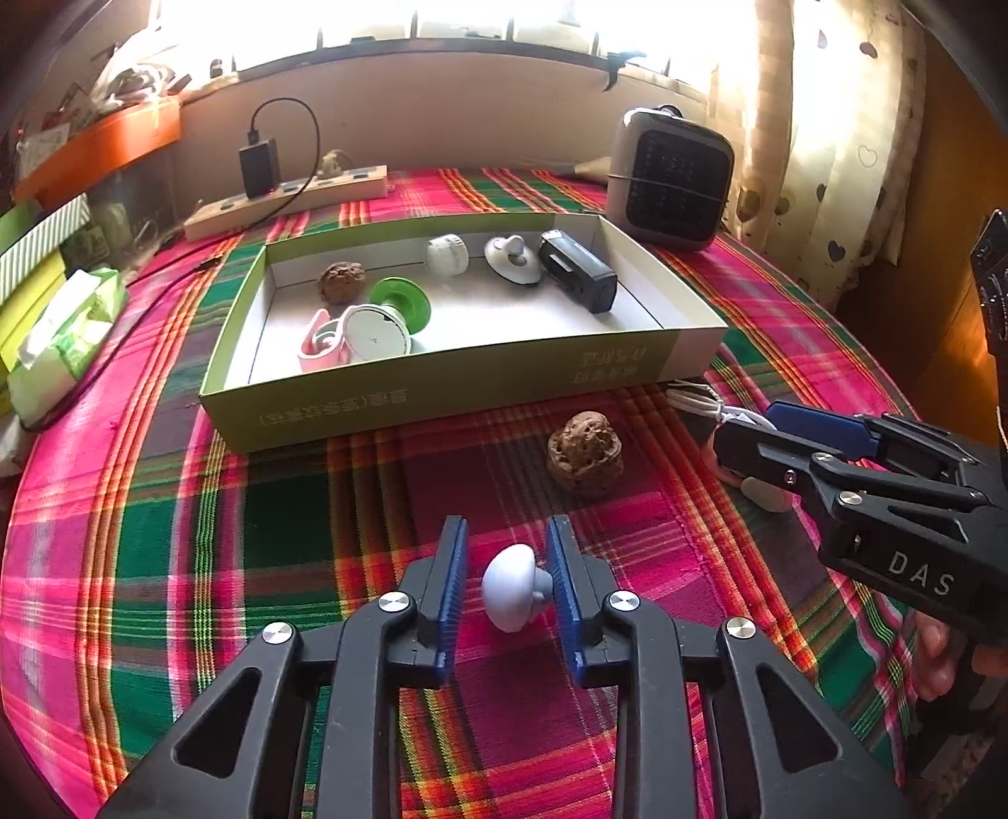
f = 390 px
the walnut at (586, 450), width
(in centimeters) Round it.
3 cm

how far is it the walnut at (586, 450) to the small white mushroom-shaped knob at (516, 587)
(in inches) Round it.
2 in

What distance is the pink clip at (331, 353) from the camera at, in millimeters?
155 mm

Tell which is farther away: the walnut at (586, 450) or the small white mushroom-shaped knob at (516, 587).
The walnut

